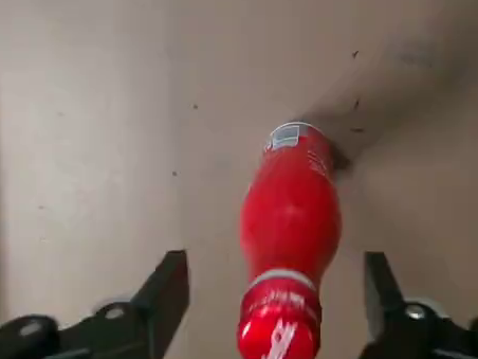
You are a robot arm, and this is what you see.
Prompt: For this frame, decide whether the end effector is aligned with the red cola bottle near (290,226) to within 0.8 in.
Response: Yes

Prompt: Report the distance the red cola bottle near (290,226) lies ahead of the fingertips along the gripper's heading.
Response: Roughly 0.017 m

